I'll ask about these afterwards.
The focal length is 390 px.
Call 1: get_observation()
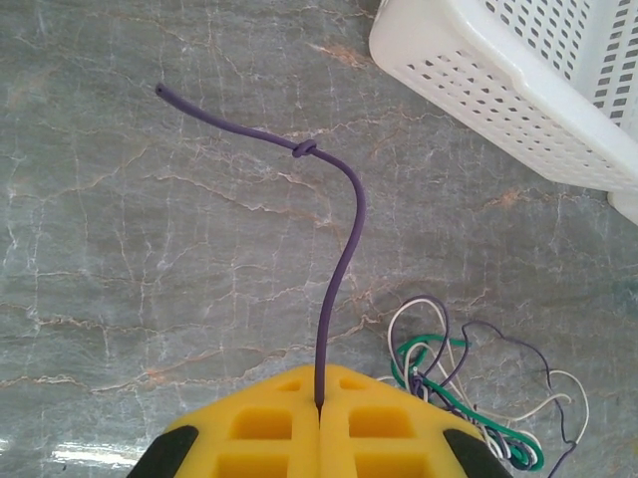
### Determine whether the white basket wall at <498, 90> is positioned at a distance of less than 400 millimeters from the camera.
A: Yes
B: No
A

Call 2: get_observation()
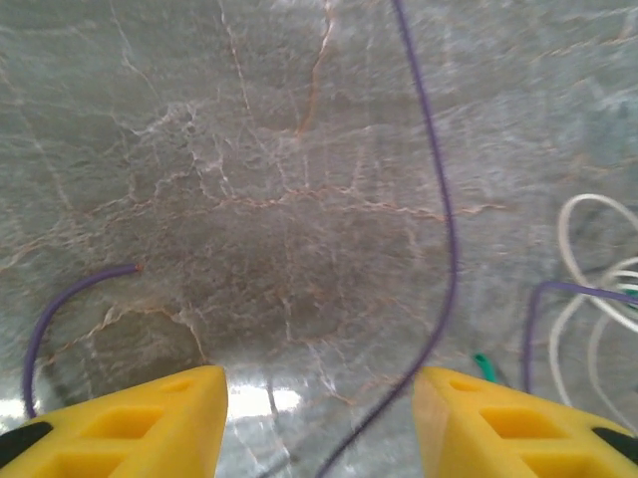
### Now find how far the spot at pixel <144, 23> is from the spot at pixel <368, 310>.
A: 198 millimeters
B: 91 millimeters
B

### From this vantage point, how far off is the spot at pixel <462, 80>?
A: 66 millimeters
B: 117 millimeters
B

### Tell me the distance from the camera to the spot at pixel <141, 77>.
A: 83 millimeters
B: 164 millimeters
A

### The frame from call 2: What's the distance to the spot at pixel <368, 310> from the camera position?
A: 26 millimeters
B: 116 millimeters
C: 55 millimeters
B

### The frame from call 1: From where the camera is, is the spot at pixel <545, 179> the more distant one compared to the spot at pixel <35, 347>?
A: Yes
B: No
A

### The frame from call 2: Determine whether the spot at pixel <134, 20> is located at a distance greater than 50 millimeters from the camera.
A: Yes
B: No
A

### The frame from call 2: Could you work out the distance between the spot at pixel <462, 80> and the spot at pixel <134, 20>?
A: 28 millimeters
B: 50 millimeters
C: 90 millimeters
C

